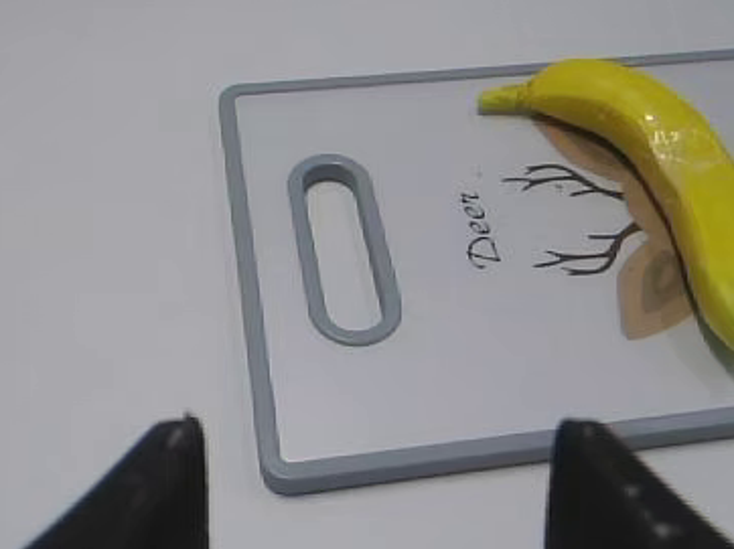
(1) How far into the scene is the surface at (226,205), counting from the camera, in centimeters? Number only.
Solution: 46.2
(2) Check whether the surface at (469,272) lies at a greater depth than the surface at (63,69). (yes/no)
Solution: No.
(3) the surface at (252,179) vs the surface at (244,529), which is further away
Solution: surface at (252,179)
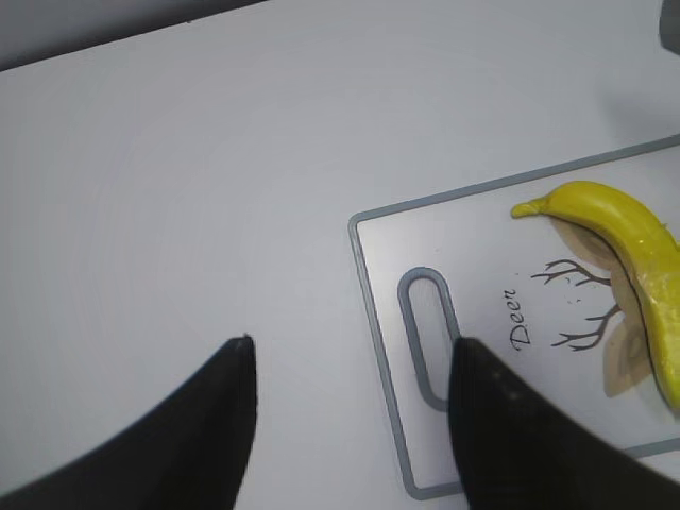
(4) How far into the scene is the surface at (368,322), counting from the camera, in centimeters? Number only.
Solution: 41.9
(5) Check whether the surface at (657,388) lies at a greater depth than the surface at (475,89). (yes/no)
Solution: No.
(6) the surface at (564,190) vs the surface at (48,244), which is further away
Solution: surface at (48,244)
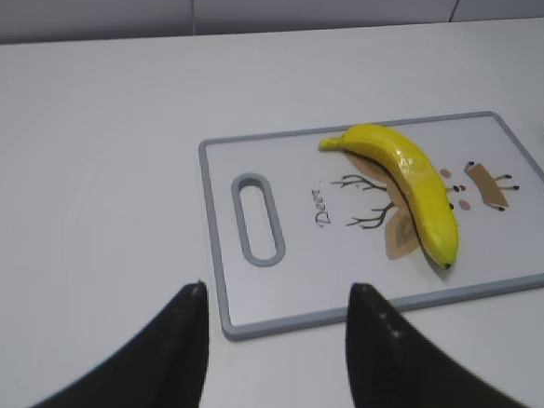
(7) How far into the scene is the surface at (183,238), counting from the camera, in centimeters? Number only.
Solution: 43.0
(8) Check whether the surface at (221,276) lies at a greater depth than the surface at (473,41). (yes/no)
Solution: No.
(9) the surface at (42,186) vs the surface at (32,61), which is further away
Solution: surface at (32,61)
